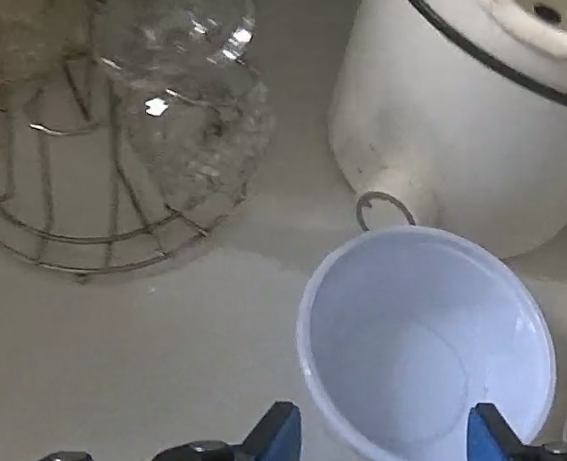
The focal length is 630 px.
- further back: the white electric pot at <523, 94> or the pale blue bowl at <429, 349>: pale blue bowl
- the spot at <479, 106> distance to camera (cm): 25.6
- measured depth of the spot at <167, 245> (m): 0.319
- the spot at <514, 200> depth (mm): 298
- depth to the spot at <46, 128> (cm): 34.3
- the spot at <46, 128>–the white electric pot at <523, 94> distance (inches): 9.9
